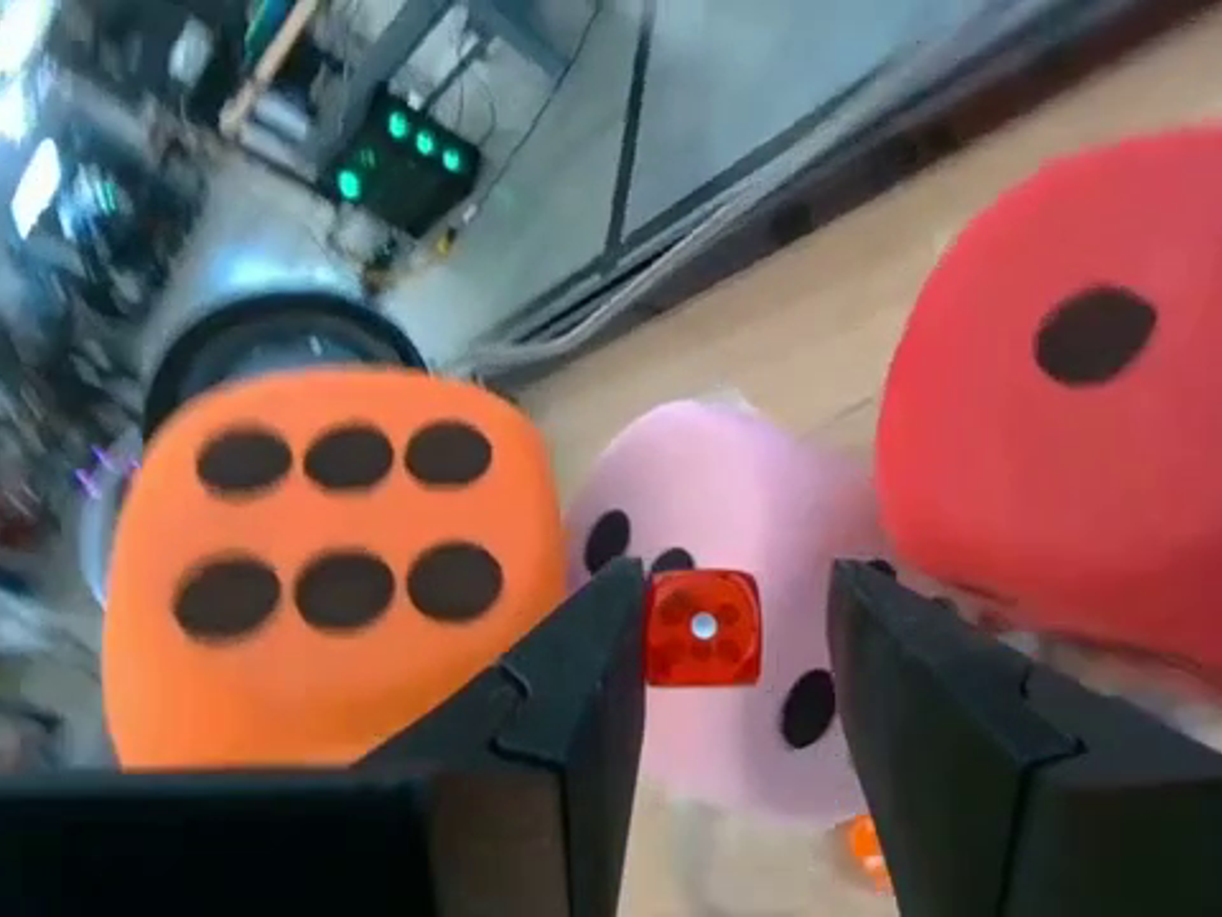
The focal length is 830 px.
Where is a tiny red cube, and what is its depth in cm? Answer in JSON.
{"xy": [698, 627], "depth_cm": 10.2}
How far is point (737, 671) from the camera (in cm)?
10.2
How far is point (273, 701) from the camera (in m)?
0.137
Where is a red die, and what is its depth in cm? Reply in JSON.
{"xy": [1207, 434], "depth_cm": 10.9}
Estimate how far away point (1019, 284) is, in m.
0.137
